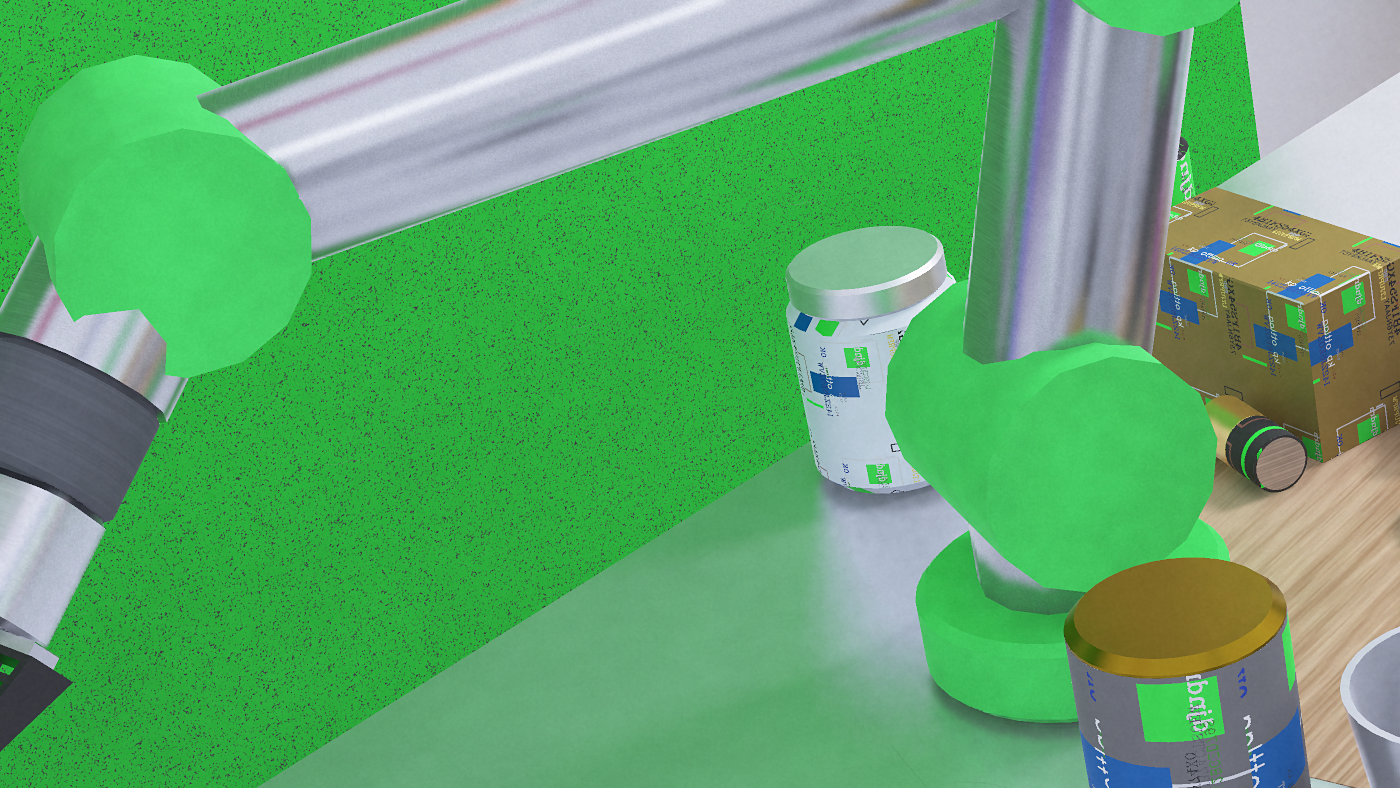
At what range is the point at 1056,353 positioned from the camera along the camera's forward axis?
120.2 centimetres

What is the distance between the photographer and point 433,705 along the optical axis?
135.0 centimetres

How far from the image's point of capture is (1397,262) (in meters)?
1.380

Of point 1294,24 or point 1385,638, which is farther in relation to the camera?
point 1294,24

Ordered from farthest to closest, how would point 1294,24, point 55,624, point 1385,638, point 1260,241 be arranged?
point 1294,24 → point 1260,241 → point 55,624 → point 1385,638

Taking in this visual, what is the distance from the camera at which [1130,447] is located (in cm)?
120.7

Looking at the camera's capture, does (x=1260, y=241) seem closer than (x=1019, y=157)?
No

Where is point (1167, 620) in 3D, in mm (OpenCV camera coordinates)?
(154, 75, 1080)

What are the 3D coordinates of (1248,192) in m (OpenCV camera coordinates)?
(0.279, -0.102, 1.664)

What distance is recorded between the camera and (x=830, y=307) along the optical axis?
1405mm

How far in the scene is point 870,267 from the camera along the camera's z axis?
1416 millimetres

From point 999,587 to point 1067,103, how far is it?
198 millimetres

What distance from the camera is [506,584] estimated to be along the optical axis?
1.597 metres

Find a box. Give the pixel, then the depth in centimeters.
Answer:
(1283, 318), 137.2 centimeters

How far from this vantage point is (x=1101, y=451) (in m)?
1.204

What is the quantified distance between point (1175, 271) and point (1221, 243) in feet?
0.078

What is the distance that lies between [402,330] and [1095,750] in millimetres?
530

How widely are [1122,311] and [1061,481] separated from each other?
0.066 metres
